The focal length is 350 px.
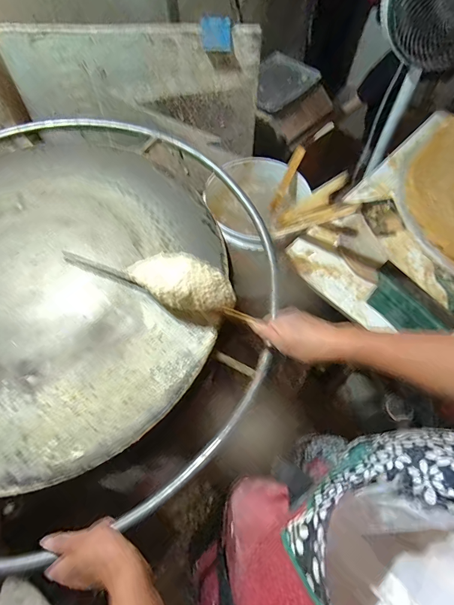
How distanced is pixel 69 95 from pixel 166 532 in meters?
1.30

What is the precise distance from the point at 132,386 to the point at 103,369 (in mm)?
52

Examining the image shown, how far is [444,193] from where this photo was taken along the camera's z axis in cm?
88.8

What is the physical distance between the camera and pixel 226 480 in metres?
1.24

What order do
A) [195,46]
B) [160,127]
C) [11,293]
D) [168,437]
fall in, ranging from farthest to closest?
[168,437], [160,127], [195,46], [11,293]

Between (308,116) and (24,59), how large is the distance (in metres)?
1.02

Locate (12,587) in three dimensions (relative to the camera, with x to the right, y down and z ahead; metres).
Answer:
(-0.342, 0.455, 0.554)

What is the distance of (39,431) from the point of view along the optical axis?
18.68 inches

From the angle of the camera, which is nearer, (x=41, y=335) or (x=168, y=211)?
(x=41, y=335)

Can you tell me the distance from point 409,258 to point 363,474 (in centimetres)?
71.5

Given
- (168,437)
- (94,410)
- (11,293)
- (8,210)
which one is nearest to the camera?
(94,410)

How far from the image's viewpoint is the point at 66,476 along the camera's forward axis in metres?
0.45

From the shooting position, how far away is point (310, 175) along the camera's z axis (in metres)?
1.45

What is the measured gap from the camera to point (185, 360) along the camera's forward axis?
524mm

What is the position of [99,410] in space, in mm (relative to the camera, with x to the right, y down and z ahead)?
(-180, 152, 490)

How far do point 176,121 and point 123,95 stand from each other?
0.15m

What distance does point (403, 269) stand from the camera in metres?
0.81

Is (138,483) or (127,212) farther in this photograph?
(138,483)

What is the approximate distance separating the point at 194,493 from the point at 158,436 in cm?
22.8

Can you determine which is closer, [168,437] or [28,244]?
[28,244]

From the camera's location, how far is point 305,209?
2.864ft

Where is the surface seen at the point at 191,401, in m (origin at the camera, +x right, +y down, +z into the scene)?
(-0.128, 0.356, 1.249)

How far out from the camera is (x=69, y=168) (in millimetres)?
697
